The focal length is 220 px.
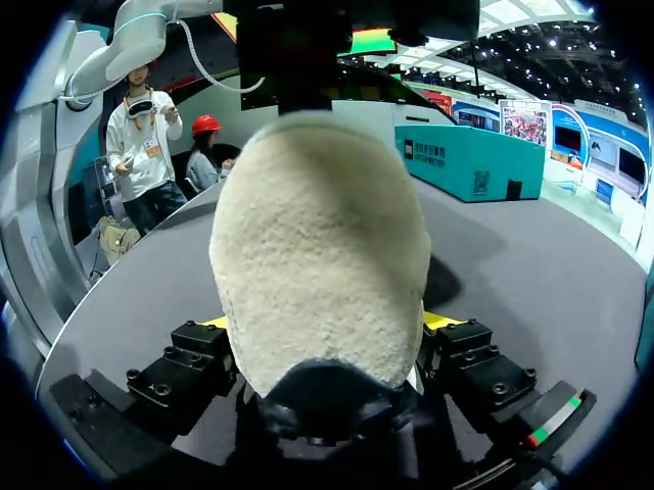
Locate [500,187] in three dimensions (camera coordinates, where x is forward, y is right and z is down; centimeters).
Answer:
(33.1, 33.7, -9.6)

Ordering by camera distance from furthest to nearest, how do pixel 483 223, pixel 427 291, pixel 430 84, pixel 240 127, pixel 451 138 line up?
pixel 430 84
pixel 240 127
pixel 451 138
pixel 483 223
pixel 427 291

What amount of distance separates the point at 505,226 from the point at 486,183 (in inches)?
4.67

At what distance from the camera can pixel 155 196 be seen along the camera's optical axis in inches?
36.46

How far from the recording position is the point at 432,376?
0.071m

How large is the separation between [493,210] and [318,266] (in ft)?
1.257

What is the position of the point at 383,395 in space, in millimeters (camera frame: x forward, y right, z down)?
(52, 16, 49)

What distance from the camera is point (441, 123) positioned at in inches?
93.87

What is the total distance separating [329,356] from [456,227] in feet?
0.878

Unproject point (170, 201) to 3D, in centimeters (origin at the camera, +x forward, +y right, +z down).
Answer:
(99.6, -94.1, -19.5)

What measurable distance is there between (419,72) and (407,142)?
18.580 feet

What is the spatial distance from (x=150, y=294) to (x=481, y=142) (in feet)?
1.735

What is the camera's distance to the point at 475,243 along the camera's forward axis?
21.7 cm

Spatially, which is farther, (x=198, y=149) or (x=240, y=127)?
(x=240, y=127)

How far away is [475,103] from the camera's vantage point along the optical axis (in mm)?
4132

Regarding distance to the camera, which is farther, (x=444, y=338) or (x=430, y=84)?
(x=430, y=84)

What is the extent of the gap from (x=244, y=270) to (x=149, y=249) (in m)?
0.345

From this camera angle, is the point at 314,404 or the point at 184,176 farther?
the point at 184,176

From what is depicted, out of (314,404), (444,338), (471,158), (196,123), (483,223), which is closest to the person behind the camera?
(314,404)

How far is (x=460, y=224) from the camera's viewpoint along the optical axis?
26.6 centimetres

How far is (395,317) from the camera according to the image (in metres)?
0.058

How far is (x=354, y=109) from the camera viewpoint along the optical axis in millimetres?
2237

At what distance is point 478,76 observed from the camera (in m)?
3.787
